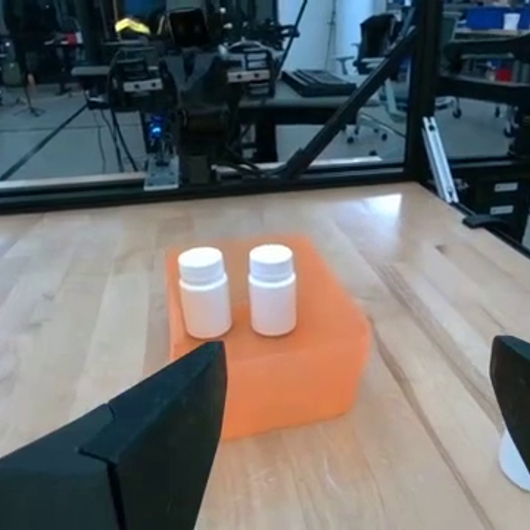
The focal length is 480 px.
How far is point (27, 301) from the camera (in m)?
0.460
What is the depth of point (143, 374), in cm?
36.6
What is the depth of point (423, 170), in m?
0.791
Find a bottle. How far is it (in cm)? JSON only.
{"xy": [270, 256], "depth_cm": 38.4}
